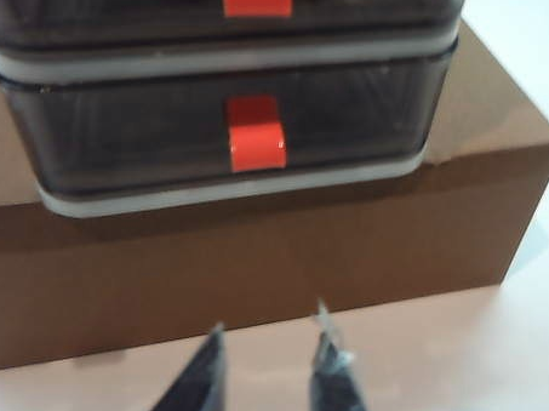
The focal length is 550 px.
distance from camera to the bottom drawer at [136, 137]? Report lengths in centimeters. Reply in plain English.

The depth is 16.7 centimeters.

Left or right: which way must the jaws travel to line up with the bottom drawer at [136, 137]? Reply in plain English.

My answer: left.

